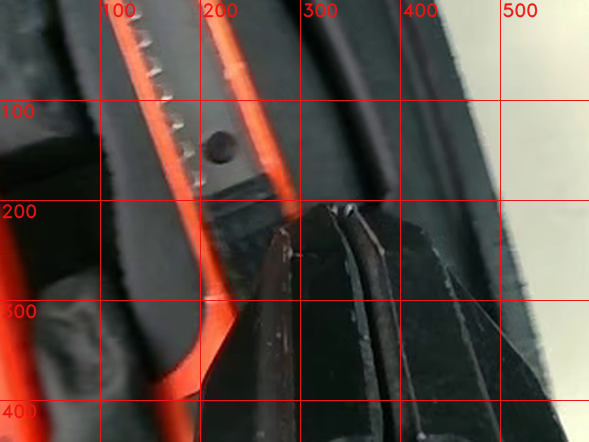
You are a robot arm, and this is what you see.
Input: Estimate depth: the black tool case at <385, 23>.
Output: 103 millimetres
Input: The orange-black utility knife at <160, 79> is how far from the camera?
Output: 108 millimetres
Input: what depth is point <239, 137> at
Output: 107 millimetres
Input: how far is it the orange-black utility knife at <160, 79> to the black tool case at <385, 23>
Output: 33 millimetres
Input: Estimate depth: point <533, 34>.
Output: 129 millimetres
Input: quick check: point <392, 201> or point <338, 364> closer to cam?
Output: point <338, 364>
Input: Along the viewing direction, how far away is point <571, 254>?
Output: 124 millimetres
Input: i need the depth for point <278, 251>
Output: 88 millimetres
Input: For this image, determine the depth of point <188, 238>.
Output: 105 millimetres
